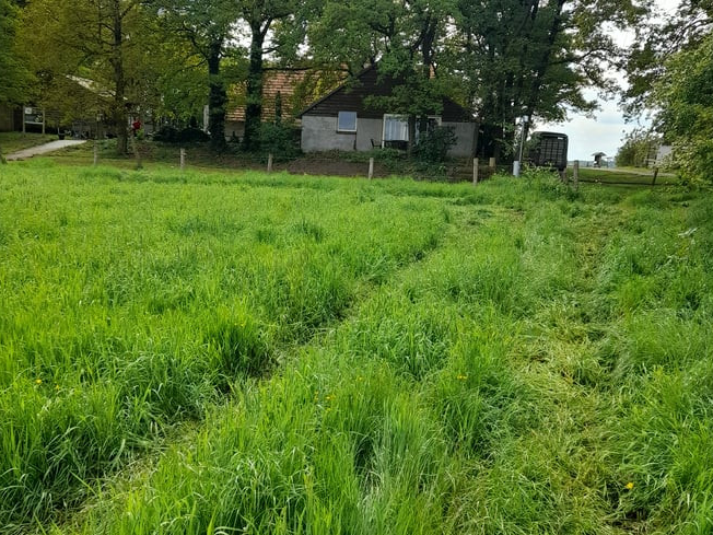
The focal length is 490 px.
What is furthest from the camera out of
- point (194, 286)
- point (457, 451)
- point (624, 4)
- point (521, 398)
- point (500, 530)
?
point (624, 4)

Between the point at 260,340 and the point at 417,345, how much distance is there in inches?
46.8

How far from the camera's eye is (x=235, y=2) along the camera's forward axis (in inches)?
1035

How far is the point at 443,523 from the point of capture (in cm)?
216

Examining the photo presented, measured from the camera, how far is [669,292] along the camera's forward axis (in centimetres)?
517

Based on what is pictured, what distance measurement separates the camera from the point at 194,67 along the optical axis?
93.8ft

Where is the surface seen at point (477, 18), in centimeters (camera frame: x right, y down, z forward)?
(595, -1229, 2439)

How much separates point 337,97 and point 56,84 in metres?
15.7

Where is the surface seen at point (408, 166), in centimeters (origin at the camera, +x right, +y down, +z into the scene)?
(266, -518, 2541)

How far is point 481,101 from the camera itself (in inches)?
1005

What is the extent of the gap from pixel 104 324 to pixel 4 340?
1.94 feet

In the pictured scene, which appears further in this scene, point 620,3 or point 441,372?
point 620,3

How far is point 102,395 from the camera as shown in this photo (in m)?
2.66

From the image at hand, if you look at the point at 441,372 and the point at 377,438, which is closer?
the point at 377,438

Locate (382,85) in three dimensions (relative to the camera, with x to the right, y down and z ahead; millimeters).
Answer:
(1521, -10806, 29380)

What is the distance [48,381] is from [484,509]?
250 centimetres

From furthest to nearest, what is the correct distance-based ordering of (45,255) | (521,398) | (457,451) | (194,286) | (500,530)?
(45,255)
(194,286)
(521,398)
(457,451)
(500,530)

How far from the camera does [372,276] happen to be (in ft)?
19.3

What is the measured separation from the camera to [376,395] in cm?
282

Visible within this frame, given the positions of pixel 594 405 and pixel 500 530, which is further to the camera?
pixel 594 405

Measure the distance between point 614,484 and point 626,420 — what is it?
0.51 metres

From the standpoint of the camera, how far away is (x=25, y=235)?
21.4 feet

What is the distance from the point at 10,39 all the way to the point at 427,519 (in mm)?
37708
